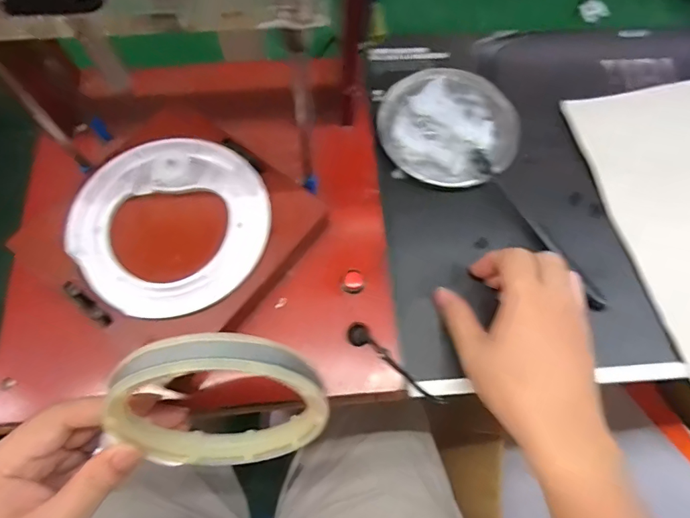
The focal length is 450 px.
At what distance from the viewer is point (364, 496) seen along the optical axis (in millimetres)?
499

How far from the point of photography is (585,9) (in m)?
0.51

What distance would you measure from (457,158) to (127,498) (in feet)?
1.55

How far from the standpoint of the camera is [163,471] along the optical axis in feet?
1.54

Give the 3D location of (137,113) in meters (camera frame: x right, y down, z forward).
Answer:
(-0.176, -0.124, 0.384)

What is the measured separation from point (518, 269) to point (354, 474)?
319 millimetres

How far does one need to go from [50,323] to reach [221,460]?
0.15 m

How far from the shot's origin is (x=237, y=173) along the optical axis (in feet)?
1.09

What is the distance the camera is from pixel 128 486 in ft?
1.51

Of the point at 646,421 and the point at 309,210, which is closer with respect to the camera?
the point at 309,210

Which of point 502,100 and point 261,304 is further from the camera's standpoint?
point 502,100

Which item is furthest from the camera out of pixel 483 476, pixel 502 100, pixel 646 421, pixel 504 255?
pixel 646 421

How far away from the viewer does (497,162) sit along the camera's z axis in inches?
16.57

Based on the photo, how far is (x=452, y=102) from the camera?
450mm

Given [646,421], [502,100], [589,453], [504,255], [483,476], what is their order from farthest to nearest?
[646,421] > [483,476] > [502,100] > [504,255] > [589,453]

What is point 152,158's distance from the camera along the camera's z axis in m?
0.33

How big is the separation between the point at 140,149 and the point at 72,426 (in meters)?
0.19

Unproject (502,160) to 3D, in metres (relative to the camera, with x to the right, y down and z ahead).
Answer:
(0.147, -0.092, 0.421)

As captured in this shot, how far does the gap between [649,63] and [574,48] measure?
0.08m

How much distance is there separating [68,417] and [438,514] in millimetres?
388

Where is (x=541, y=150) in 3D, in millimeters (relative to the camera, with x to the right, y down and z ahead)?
(187, -103, 429)

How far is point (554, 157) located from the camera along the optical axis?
16.88 inches

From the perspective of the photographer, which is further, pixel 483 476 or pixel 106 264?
pixel 483 476
